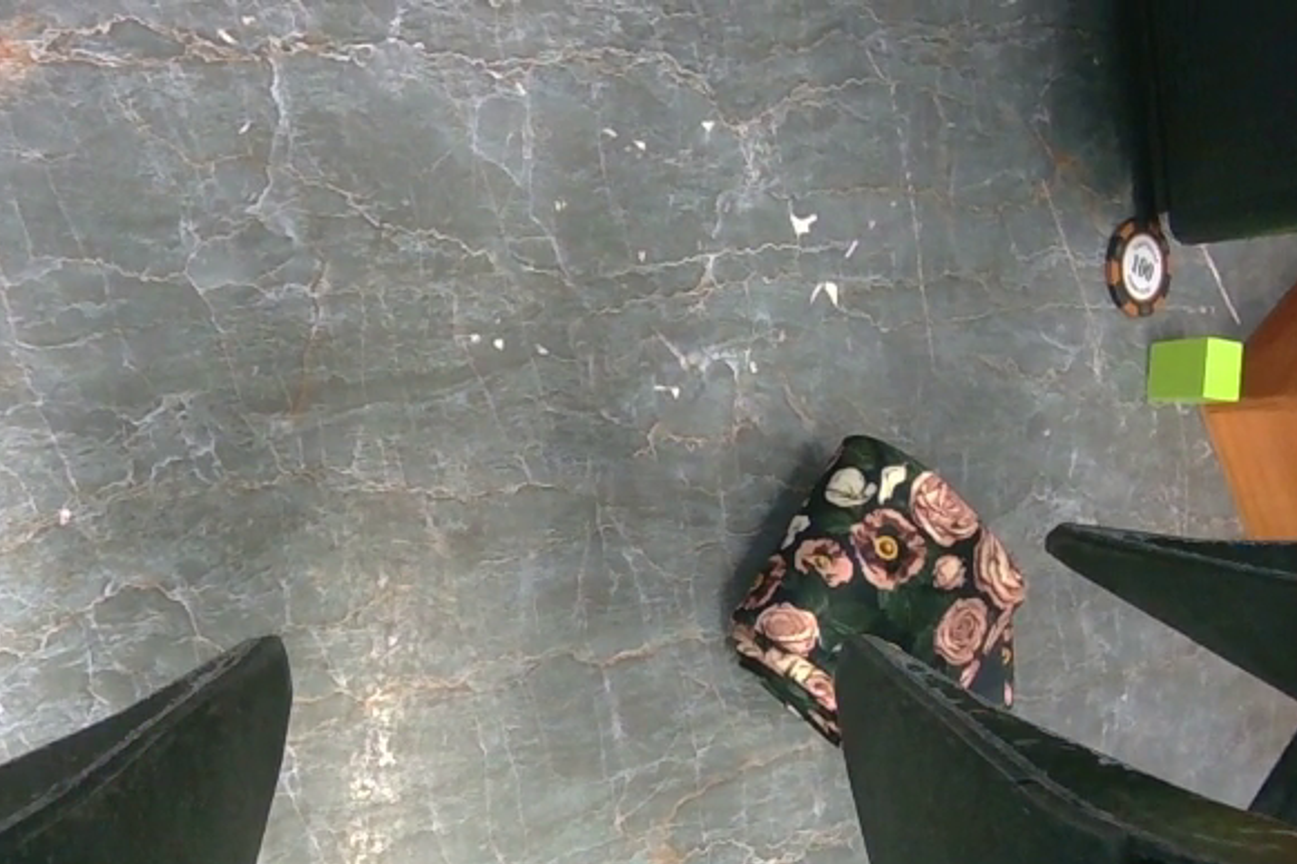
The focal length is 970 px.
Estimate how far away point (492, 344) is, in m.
0.28
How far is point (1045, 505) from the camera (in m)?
0.39
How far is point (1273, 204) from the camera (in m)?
0.30
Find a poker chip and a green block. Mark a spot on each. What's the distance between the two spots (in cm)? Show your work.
Poker chip: pixel (1139, 246), depth ≈ 39.5 cm
Green block: pixel (1193, 362), depth ≈ 39.3 cm
Difference across the image ≈ 5.3 cm
Depth difference = 39.5 - 39.3 = 0.2 cm
Distance = √(difference across the image² + depth difference²) = √(5.3² + 0.2²) = 5.3 cm
